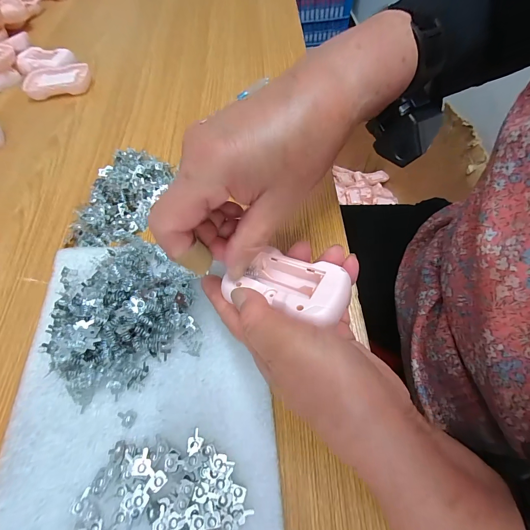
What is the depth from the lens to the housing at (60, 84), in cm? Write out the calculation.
Opposite edges: (21, 87), (91, 76)
True span across the view ≈ 10.2 cm
Span in the image = sqrt((91 - 21)^2 + (87 - 76)^2) = 71 px
Focal length ≈ 290 px
Depth = focal length * true span / span in the image = 290 * 10.2 / 71 = 41.7 cm
